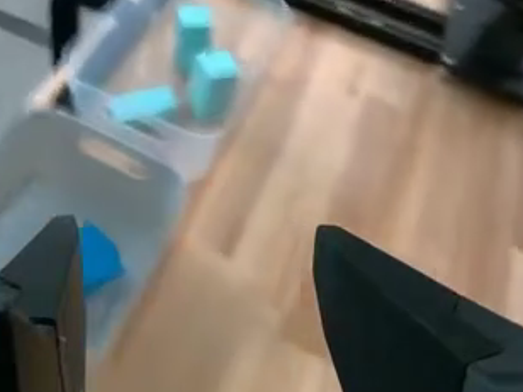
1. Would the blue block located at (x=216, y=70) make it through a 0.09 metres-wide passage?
Yes.
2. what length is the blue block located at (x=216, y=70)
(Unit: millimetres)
That's around 66 millimetres.
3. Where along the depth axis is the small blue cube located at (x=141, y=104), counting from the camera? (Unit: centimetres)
Approximately 50.0 centimetres.
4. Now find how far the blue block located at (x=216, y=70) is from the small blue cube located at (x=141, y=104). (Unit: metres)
0.077 metres or so.
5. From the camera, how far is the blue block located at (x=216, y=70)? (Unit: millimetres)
The depth is 472 millimetres.
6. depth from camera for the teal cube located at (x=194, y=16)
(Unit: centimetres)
Roughly 50.8 centimetres from the viewpoint.
